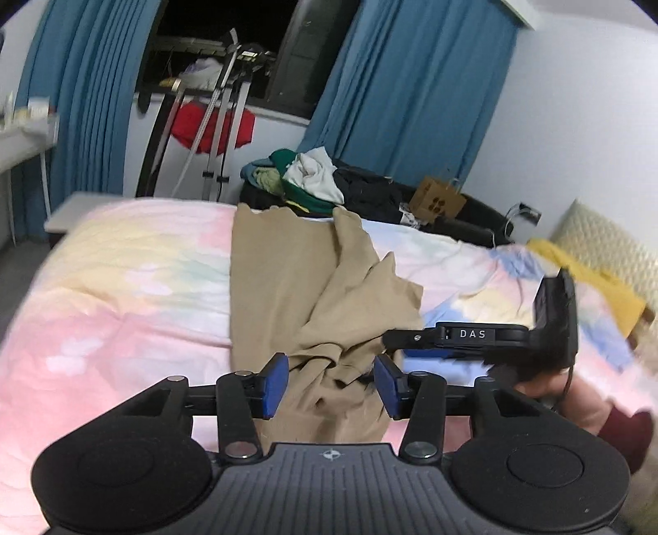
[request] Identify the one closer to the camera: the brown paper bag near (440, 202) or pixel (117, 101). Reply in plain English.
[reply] Pixel (117, 101) is nearer the lens.
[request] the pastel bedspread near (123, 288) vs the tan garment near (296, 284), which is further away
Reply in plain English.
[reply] It's the tan garment.
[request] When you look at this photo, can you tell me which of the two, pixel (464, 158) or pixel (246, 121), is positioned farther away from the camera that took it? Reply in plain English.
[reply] The more distant is pixel (464, 158).
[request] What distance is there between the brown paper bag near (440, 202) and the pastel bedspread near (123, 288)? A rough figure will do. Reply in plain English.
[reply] Straight line: 197 centimeters.
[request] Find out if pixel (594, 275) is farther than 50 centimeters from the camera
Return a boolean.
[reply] true
